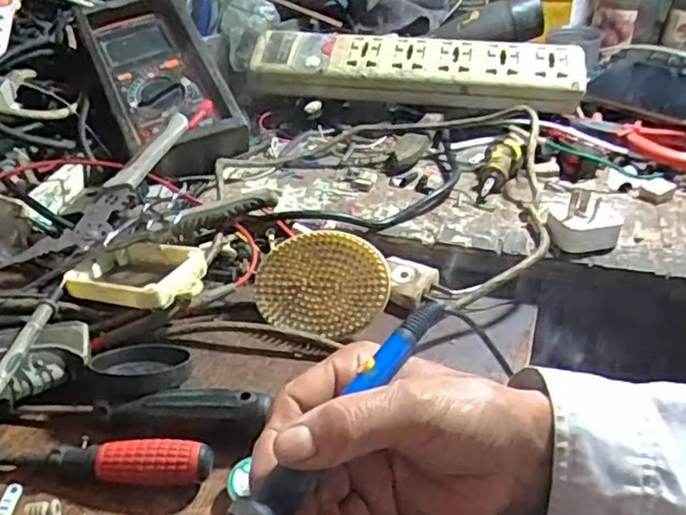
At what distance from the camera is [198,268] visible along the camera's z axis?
1.484ft

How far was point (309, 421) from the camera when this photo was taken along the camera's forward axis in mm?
273

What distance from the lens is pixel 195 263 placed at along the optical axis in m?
0.453

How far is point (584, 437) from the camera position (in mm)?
312

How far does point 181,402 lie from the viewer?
0.357 metres

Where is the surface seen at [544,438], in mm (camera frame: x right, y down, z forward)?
(93, 84, 310)

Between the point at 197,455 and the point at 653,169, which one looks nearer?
the point at 197,455

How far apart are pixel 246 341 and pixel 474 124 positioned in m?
0.330

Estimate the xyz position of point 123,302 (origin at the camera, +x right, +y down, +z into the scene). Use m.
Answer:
(-0.146, 0.030, 0.429)

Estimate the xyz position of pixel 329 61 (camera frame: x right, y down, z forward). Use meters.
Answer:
(-0.014, -0.201, 0.674)

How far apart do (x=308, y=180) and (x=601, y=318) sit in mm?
270

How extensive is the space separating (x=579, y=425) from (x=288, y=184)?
0.351m

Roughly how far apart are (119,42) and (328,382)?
19.40 inches

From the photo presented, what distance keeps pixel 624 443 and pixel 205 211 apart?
1.040 feet

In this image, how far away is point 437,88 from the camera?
2.185 ft

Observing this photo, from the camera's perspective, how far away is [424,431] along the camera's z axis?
28.0 cm

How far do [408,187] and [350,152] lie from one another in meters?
0.084

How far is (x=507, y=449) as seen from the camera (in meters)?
0.300

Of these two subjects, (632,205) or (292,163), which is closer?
(632,205)

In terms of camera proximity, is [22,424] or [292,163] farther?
[292,163]

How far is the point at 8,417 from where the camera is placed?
0.368 meters

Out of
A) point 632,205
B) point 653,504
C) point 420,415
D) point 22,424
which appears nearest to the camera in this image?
point 420,415

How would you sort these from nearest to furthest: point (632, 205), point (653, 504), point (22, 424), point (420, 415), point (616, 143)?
point (420, 415) < point (653, 504) < point (22, 424) < point (632, 205) < point (616, 143)
